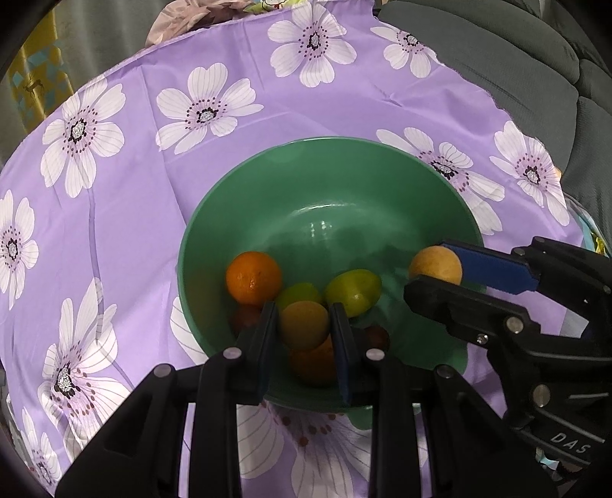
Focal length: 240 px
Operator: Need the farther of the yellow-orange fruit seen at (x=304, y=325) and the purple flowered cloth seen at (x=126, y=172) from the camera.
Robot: purple flowered cloth
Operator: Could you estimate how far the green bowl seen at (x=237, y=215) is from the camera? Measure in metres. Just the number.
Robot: 0.190
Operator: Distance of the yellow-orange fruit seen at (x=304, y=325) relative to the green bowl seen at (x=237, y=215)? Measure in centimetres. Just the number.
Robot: 12.2
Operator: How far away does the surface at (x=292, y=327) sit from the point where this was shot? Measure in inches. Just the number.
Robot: 4.1
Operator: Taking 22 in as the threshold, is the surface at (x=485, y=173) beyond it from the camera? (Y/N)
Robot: N
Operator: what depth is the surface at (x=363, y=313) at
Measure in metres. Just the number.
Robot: 0.177
